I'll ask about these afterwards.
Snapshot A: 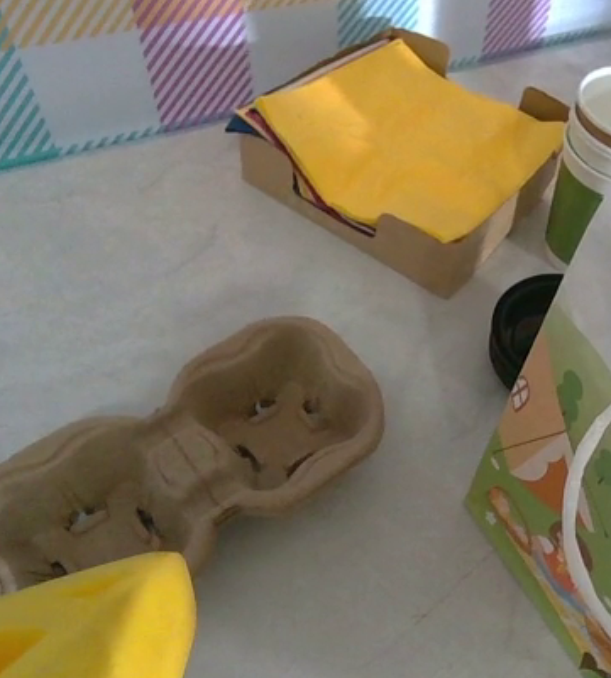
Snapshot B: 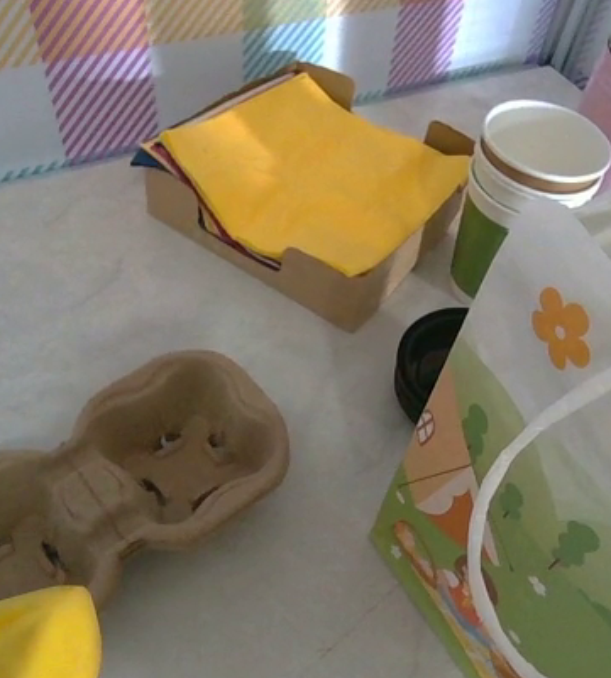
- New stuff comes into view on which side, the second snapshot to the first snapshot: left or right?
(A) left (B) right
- A
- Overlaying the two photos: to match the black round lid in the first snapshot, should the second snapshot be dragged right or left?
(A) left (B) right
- B
